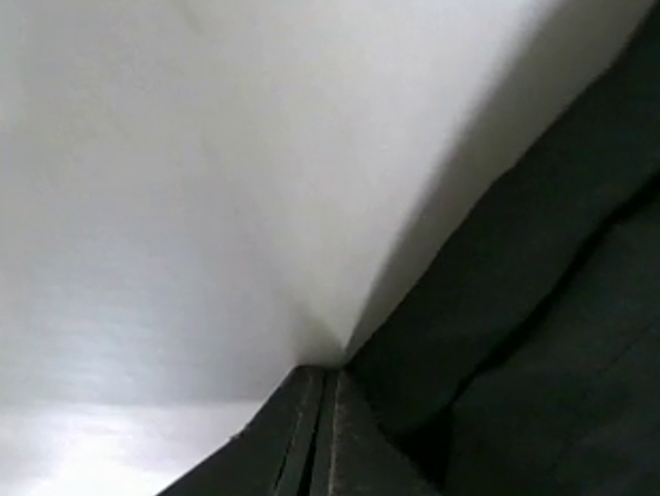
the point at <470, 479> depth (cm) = 16.4
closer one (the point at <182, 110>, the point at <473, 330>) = point at <182, 110>
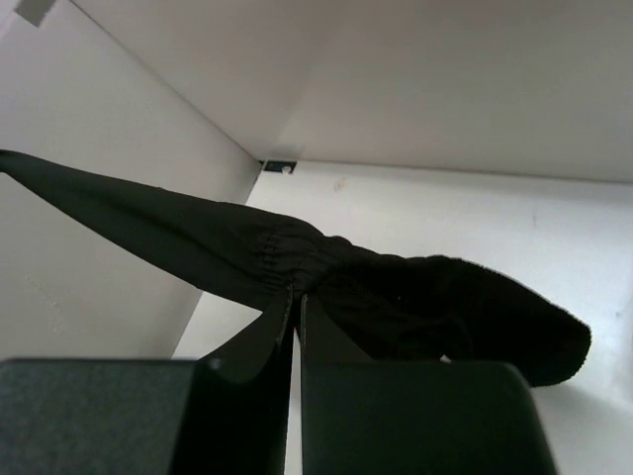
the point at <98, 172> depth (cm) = 77.5
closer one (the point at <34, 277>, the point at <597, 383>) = point at <597, 383>
